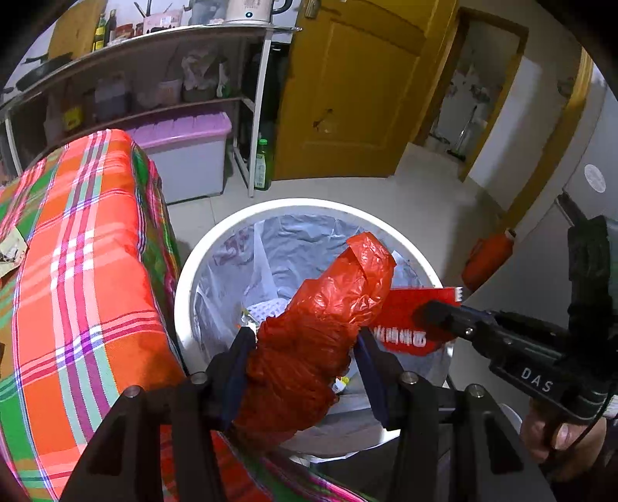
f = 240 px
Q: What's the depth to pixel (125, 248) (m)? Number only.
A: 0.127
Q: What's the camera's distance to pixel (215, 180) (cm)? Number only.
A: 88.9
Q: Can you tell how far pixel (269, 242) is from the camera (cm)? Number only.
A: 27.1
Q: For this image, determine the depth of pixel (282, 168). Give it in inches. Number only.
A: 41.2
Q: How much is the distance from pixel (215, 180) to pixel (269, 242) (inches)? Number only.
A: 30.8
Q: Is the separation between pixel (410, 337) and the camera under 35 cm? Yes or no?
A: yes
